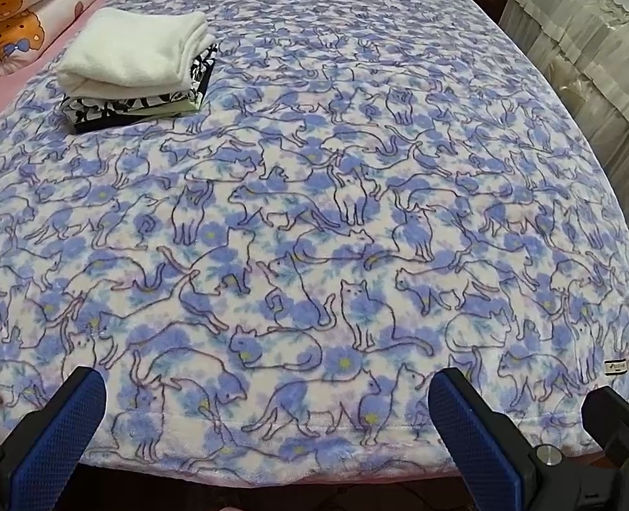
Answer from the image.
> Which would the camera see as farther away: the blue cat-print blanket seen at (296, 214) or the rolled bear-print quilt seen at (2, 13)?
the rolled bear-print quilt
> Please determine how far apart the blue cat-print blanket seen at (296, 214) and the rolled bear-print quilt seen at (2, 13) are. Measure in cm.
roughly 110.7 centimeters
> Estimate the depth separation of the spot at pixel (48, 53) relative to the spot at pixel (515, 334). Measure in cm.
roughly 37.6 centimeters
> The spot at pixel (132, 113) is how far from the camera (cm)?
roughly 66.0 centimeters
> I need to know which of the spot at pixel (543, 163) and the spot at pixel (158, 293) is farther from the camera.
the spot at pixel (543, 163)
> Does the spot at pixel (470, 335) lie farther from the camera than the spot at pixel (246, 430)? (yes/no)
yes
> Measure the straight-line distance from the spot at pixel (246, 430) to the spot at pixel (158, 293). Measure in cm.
roughly 21.5 centimeters
